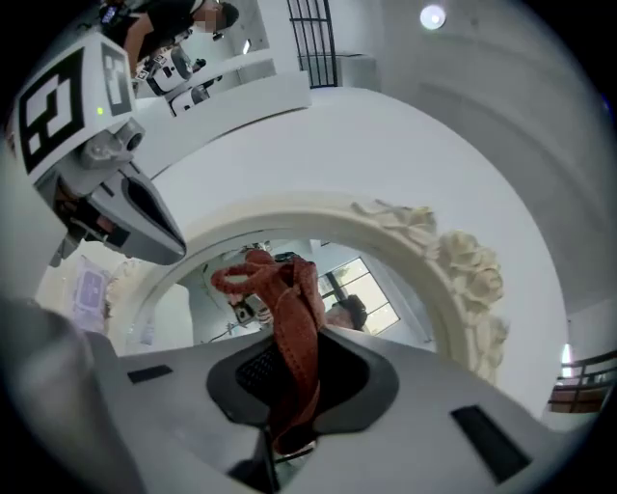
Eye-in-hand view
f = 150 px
Can the camera see the cloth right now?
Answer:
yep
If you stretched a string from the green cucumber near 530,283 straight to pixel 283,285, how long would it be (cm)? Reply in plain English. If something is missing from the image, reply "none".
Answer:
none
